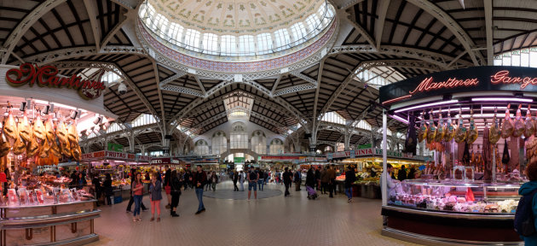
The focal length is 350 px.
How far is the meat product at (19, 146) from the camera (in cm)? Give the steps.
Endpoints: (18, 136), (18, 154)
True span ≈ 38.1 cm
Span in the image = 154 − 136 = 18 px
Distance = focal length × true span / span in the image = 350 × 38.1 / 18 = 740.8 cm
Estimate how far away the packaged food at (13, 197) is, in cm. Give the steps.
Endpoints: (11, 188), (14, 205)
True span ≈ 31.2 cm
Span in the image = √((14 − 11)² + (205 − 188)²) = 17 px
Distance = focal length × true span / span in the image = 350 × 31.2 / 17 = 642.4 cm
